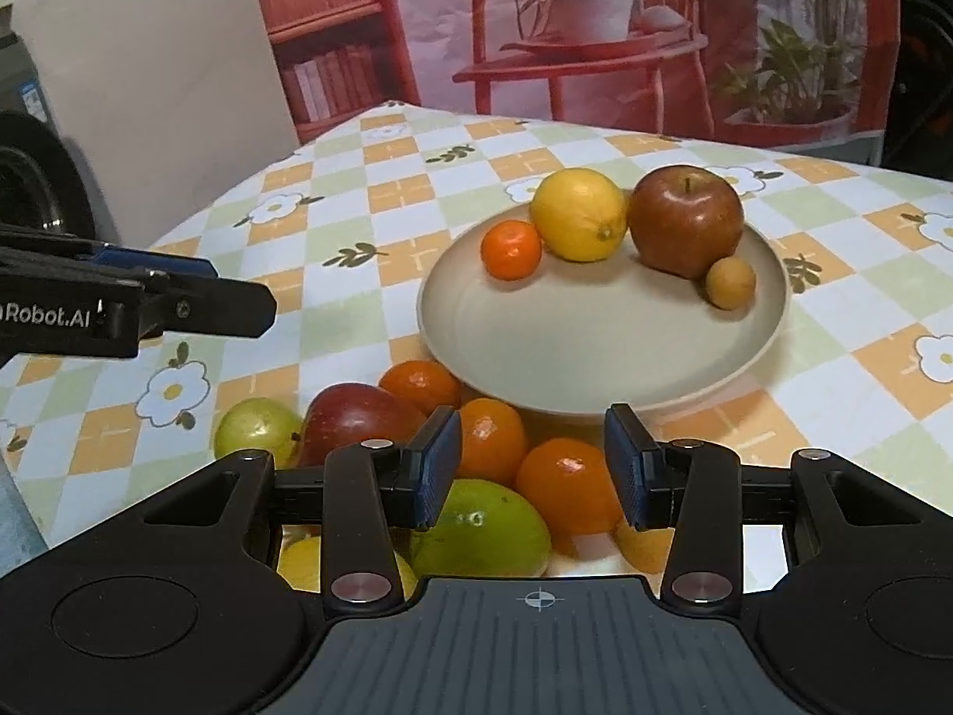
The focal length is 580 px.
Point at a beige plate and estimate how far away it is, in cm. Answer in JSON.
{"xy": [599, 353], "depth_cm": 28.8}
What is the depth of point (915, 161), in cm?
115.8
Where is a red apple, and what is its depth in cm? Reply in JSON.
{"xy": [686, 221], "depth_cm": 29.7}
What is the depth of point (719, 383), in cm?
22.8
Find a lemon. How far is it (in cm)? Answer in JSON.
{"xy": [580, 215], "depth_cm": 32.4}
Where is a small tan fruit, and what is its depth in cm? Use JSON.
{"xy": [731, 283], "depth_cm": 29.0}
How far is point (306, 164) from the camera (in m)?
0.57
